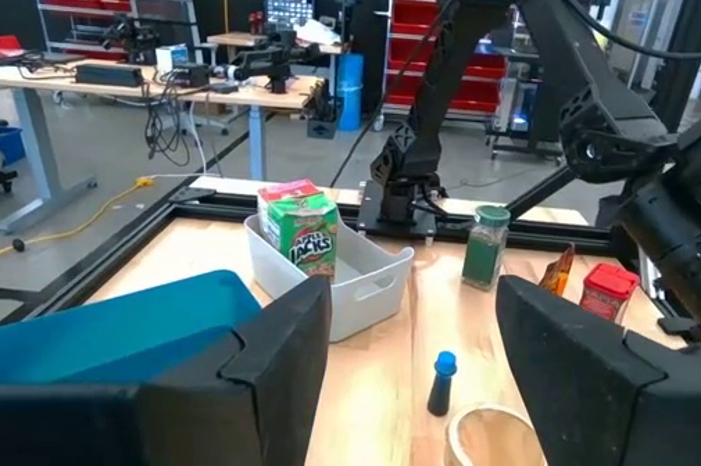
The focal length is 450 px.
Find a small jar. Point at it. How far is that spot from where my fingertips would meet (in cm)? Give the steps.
Where the fingertips would meet: pixel (417, 299), depth ≈ 11.0 cm
Small jar: pixel (487, 239), depth ≈ 58.0 cm
Forward = object depth − fingertip depth = 58.0 − 11.0 = 47.0 cm
Right of the fingertips ≈ 13.4 cm
Down from the fingertips ≈ 0.5 cm
Distance = √(forward² + right² + down²) = √(47.0² + 13.4² + 0.5²) = 48.9 cm
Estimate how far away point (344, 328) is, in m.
0.484
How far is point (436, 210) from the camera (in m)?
0.753
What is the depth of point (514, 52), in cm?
379.4
